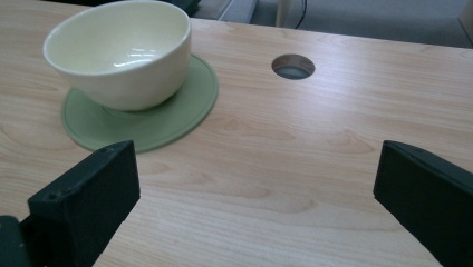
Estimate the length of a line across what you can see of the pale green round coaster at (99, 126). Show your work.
Real span: about 14.8 cm
Edges: (67, 131), (217, 89)
Span in the image = sqrt((217 - 67)^2 + (131 - 89)^2) = 156 px
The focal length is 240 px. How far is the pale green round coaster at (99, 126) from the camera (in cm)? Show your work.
Depth = focal length * real span / span in the image = 240 * 14.8 / 156 = 22.8 cm
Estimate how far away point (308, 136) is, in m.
0.216
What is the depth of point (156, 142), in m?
0.212
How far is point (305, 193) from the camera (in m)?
0.183
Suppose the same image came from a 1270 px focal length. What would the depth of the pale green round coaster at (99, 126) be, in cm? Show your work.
Depth = focal length * real span / span in the image = 1270 * 14.8 / 156 = 120.5 cm
